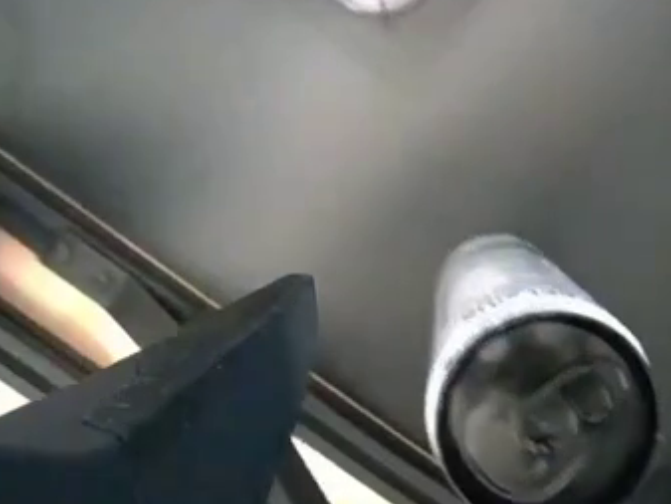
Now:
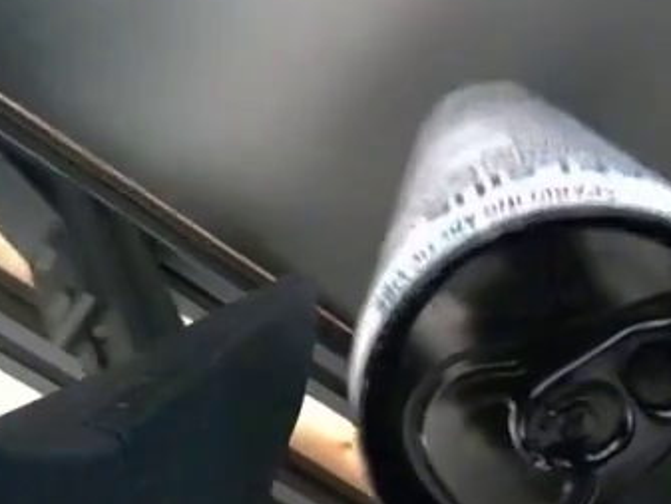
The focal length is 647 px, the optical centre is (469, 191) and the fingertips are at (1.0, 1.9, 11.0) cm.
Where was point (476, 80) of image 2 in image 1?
[481, 233]
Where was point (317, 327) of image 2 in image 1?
[367, 425]
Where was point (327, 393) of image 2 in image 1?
[370, 481]
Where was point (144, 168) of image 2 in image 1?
[234, 299]
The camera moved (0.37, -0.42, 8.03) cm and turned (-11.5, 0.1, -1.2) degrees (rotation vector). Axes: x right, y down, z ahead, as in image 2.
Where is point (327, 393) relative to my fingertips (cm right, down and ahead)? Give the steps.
Same point in image 1: (370, 481)
Lens distortion: small
With the camera's turn undone = (370, 481) rotated by (11.5, -0.1, 1.2) degrees = (371, 334)
Shift in y = 334 - 393 = -59 px
Pixels from centre = 334 - 191 = 143 px
Depth = (focal length * move down - pixels from centre * move ahead) / shift = (647 * (-0.42) - 143 * 8.03) / (-59) = (-271.74 - 1148.29) / (-59) = -1420.03 / (-59) = 24.1 cm
Right of the camera = (x - centre x) * depth / focal length = (327 - 469) * 24.1 / 647 = -5.3 cm
Down from the camera = (y - centre y) * depth / focal length = (393 - 191) * 24.1 / 647 = 7.5 cm
Offset = (right, down, depth) - fingertips = (-5.3, 7.5, 24.1) - (1.0, 1.9, 11.0) = (-6.3, 5.6, 13.1) cm
Would the fingertips close on that exact spot? no
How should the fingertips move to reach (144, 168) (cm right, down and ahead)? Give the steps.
Same point in image 1: (234, 299)
Lens distortion: small
With the camera's turn undone = (234, 299) rotated by (11.5, -0.1, 1.2) degrees = (235, 163)
Shift in x = 235 - 144 = 91 px
Pixels from centre = 235 - 469 = -234 px
Depth = (focal length * move right - pixels from centre * move ahead) / shift = (647 * 0.37 - (-234) * 8.03) / 91 = (239.39 - (-1879.02)) / 91 = 2118.41 / 91 = 23.3 cm
Right of the camera = (x - centre x) * depth / focal length = (144 - 469) * 23.3 / 647 = -11.7 cm
Down from the camera = (y - centre y) * depth / focal length = (168 - 191) * 23.3 / 647 = -0.8 cm
Offset = (right, down, depth) - fingertips = (-11.7, -0.8, 23.3) - (1.0, 1.9, 11.0) = (-12.7, -2.7, 12.3) cm
Would the fingertips close on that exact spot? no
